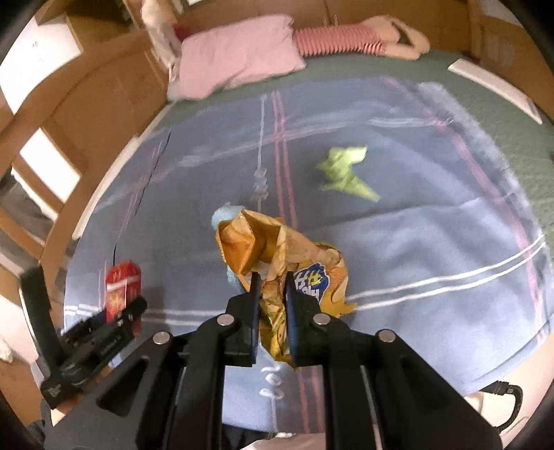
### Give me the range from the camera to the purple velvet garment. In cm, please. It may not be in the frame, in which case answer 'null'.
null

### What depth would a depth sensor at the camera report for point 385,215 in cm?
25.3 centimetres

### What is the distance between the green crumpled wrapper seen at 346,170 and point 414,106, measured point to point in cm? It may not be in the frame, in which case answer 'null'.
31.1 centimetres

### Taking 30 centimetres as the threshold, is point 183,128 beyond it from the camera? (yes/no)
Yes

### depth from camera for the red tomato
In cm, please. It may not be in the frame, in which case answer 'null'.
null

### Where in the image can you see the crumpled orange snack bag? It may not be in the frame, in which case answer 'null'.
277,256

